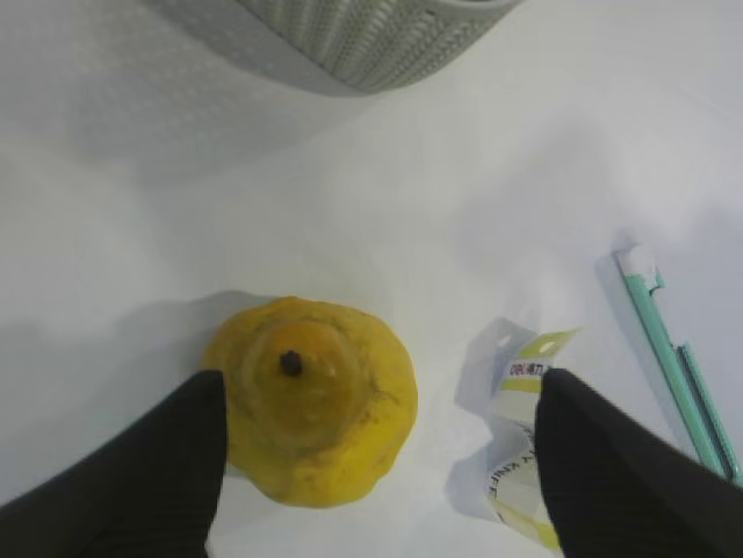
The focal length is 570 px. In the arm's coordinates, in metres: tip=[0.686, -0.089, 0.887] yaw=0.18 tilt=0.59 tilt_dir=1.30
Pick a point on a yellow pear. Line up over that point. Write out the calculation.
Yellow pear: pixel (320, 380)
Where the gripper would land: (346, 397)
Offset right in the picture ≈ -0.007 m
Offset up in the picture ≈ 0.004 m
Picture right, in the arm's axes = (cos(yaw), sin(yaw)) = (cos(0.18), sin(0.18)) = (0.984, 0.179)
Picture up, in the arm's axes = (-sin(yaw), cos(yaw)) = (-0.179, 0.984)
Move = offset right × picture right + offset up × picture up = -0.007 × (0.984, 0.179) + 0.004 × (-0.179, 0.984) = (-0.008, 0.003) m
New position = tip + move = (0.686, -0.089) + (-0.008, 0.003) = (0.678, -0.086) m
Length of the move = √((-0.008)² + 0.003²) = 0.009 m
Lined up to begin with (within 0.02 m)? 0.009 < 0.02, so yes
